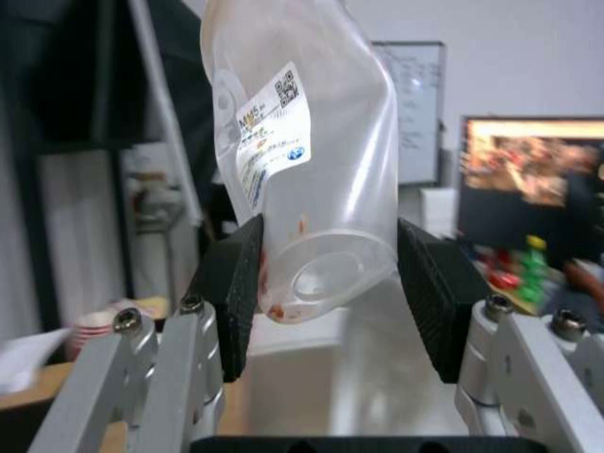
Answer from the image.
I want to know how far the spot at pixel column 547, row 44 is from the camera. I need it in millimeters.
2669 mm
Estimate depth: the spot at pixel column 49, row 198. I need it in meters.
0.801 m
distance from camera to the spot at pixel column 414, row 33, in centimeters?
250.5 cm
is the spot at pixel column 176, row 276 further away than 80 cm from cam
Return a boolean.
True
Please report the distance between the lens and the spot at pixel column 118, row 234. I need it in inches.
47.5 in
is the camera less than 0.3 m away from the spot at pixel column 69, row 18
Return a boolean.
False
